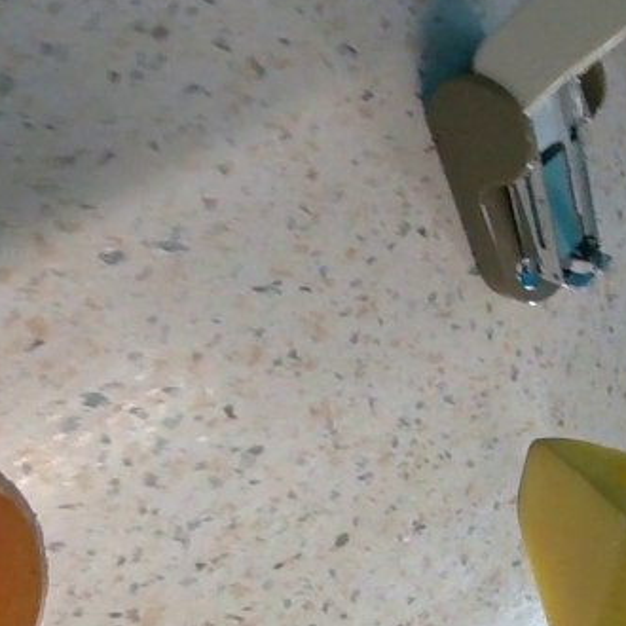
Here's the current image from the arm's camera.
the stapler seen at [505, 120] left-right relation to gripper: right
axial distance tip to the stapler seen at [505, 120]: 7.1 cm
